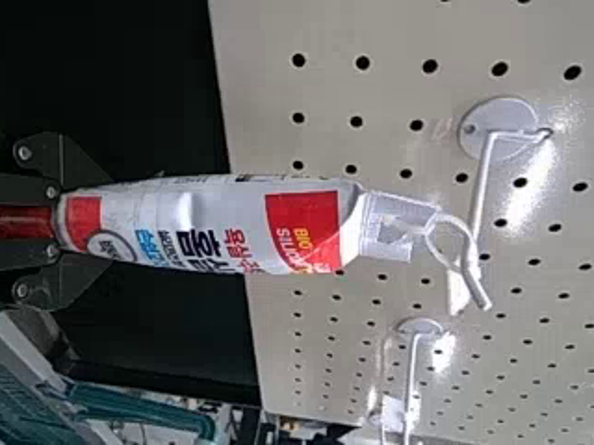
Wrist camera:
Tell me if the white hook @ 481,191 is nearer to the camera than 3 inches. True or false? false
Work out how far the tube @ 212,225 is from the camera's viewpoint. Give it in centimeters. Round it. It's 11 centimeters away.
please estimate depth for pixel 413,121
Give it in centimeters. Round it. Roughly 20 centimeters from the viewpoint.
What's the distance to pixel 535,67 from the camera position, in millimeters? Close to 172 millimeters.
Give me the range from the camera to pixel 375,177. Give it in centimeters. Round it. Its depth is about 22 centimeters.
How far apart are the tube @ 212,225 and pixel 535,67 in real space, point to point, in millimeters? ~154 millimeters
